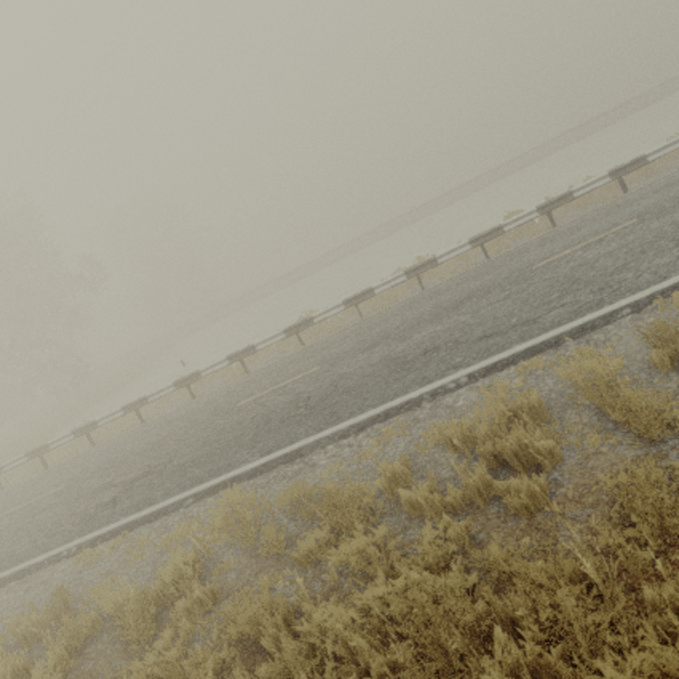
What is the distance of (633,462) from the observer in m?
5.16

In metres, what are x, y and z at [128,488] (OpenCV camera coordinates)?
(-4.40, 3.05, 10.43)

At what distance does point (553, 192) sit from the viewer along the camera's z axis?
26320 mm

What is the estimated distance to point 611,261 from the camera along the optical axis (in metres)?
9.74

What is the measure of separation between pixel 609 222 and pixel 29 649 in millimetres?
13342

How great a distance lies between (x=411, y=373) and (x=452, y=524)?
165 inches

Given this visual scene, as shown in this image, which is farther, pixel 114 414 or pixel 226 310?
pixel 226 310

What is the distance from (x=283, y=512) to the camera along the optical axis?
714 cm

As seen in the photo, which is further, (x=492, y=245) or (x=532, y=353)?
(x=492, y=245)

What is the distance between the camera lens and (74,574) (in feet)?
27.2

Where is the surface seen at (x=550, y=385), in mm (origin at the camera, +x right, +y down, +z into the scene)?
(2672, 557, 7109)

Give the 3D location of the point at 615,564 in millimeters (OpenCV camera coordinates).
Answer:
(1956, 1600, 4153)

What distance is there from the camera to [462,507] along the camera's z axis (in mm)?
5604

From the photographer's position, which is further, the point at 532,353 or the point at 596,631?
the point at 532,353

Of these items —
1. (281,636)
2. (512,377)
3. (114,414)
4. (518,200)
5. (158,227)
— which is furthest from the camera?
(158,227)

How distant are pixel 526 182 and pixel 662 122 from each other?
26.8 feet

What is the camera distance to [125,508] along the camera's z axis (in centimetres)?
951

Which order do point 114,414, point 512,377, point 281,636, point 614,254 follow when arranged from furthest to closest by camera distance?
point 114,414 → point 614,254 → point 512,377 → point 281,636

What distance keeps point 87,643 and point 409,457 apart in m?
4.61

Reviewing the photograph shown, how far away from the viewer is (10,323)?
107 feet

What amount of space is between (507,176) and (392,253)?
13997mm

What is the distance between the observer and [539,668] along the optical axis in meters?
3.76

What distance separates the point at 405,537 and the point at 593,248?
791cm
